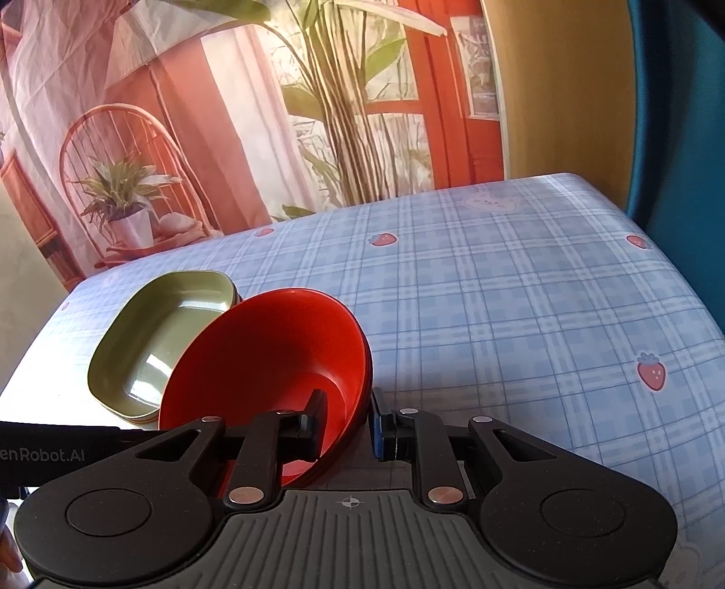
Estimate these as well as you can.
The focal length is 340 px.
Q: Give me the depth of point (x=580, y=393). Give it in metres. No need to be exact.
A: about 0.16 metres
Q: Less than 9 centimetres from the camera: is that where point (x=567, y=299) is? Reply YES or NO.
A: NO
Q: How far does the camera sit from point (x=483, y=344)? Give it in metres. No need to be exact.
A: about 0.21 metres
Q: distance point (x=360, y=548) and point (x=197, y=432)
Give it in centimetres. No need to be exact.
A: about 6 centimetres
